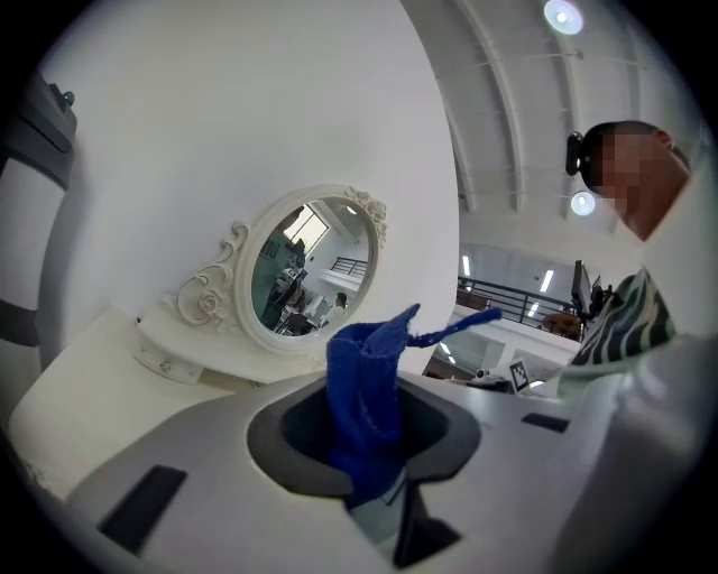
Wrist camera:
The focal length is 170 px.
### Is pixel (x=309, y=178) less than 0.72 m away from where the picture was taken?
Yep

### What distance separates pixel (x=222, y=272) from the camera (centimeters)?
39.7 cm

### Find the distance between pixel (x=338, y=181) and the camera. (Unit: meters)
0.563 m

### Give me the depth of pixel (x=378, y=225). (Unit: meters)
0.711 m

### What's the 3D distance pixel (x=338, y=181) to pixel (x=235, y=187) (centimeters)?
34.8 cm

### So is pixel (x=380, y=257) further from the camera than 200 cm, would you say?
Nope

